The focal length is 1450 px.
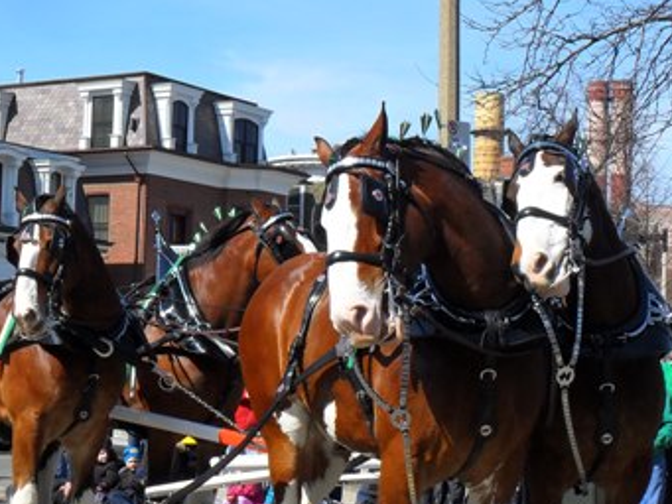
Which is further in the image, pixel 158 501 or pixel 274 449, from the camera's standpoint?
pixel 158 501

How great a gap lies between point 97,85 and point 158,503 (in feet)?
153

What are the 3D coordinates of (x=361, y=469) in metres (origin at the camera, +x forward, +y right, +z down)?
(10.20, 0.18, 1.53)

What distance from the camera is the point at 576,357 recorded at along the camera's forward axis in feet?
23.3

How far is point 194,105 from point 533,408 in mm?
49883

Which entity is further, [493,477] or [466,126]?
[466,126]

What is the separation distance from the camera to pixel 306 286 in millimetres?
8543

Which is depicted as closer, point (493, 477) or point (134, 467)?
point (493, 477)

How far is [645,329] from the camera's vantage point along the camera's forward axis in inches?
293

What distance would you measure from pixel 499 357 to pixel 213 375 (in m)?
4.19

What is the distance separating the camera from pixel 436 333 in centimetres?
676

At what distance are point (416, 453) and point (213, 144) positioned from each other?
5068 cm

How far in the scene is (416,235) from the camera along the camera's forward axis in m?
6.73

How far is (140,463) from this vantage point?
15.2m

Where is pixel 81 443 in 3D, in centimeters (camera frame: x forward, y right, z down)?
(963, -171, 129)

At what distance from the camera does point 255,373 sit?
8815 mm

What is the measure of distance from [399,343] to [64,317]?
10.4 ft

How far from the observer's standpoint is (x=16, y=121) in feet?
187

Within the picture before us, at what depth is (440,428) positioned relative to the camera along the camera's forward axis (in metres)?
6.80

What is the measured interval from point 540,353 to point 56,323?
11.3 ft

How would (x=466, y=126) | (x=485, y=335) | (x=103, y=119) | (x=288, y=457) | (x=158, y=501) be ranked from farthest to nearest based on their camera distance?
1. (x=103, y=119)
2. (x=466, y=126)
3. (x=158, y=501)
4. (x=288, y=457)
5. (x=485, y=335)

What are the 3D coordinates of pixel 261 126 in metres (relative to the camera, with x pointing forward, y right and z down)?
(58.71, -3.03, -5.05)

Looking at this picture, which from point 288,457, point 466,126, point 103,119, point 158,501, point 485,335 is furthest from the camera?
point 103,119
